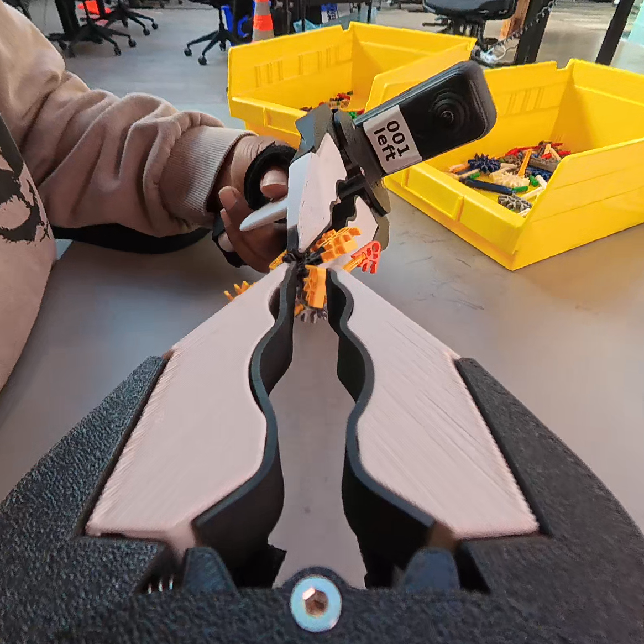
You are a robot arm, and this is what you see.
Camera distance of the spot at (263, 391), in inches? 3.5 in
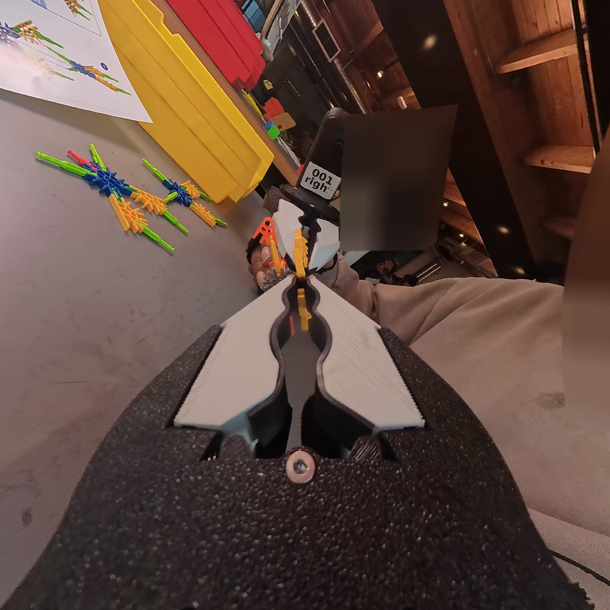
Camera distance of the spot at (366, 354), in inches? 3.3 in
